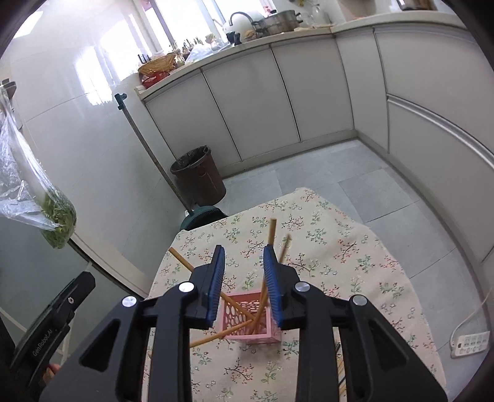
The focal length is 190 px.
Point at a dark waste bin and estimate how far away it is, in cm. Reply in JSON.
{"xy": [196, 169], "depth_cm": 95.7}
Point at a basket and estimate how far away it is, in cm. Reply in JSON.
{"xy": [270, 334], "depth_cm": 20.7}
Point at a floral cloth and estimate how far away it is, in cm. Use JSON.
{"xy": [335, 253], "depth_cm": 35.4}
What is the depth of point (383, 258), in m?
0.297
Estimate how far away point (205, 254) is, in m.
0.481
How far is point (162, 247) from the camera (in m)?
0.826
